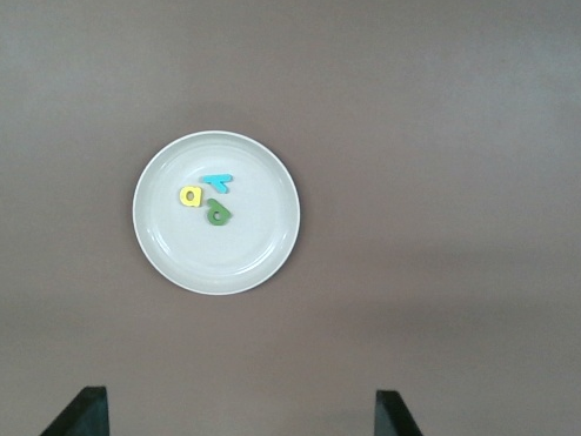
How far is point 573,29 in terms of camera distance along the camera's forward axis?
558 mm

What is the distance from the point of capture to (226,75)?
1.771ft

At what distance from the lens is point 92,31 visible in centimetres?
52.1

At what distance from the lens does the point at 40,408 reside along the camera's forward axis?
59.2 centimetres

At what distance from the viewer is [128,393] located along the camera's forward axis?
59.6 centimetres

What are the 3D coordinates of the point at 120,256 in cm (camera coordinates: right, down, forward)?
(-21.5, 4.9, 56.6)

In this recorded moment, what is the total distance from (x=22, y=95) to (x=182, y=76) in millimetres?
190

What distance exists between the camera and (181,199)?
550 mm

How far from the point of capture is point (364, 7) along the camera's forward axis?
53.8 centimetres

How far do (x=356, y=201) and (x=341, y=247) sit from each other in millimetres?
61

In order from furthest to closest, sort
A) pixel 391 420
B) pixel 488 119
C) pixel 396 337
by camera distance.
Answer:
pixel 396 337, pixel 488 119, pixel 391 420

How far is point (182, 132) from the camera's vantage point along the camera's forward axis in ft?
1.794

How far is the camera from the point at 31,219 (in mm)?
551

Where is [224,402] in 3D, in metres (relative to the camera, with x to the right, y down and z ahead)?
(-0.091, 0.252, 0.607)

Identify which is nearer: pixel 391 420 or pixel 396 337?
pixel 391 420

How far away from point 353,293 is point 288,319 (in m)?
0.091

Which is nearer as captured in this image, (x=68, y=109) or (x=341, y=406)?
(x=68, y=109)

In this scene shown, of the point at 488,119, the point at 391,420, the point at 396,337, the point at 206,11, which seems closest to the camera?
the point at 391,420

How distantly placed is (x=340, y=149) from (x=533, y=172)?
0.247 meters

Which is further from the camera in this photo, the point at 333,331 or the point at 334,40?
the point at 333,331

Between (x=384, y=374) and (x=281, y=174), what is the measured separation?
12.05 inches

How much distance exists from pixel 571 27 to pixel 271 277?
471mm

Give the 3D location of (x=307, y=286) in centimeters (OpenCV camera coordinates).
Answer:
(2.2, 8.9, 58.7)
